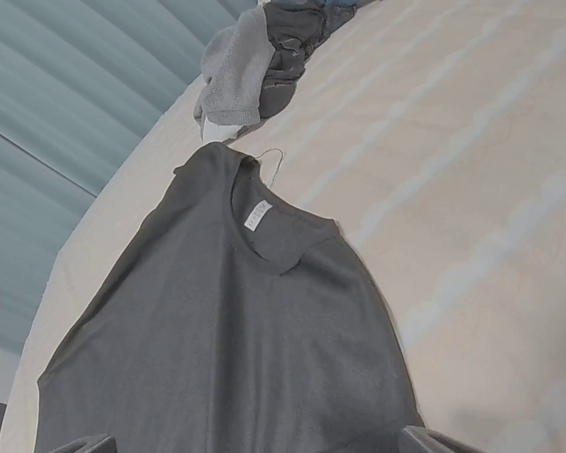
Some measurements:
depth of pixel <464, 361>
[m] The depth is 0.125 m.
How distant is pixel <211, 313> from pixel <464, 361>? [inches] Close to 7.9 in.
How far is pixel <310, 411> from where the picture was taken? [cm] Looks like 15.3 cm.
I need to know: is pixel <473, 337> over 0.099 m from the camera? yes
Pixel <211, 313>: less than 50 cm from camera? yes
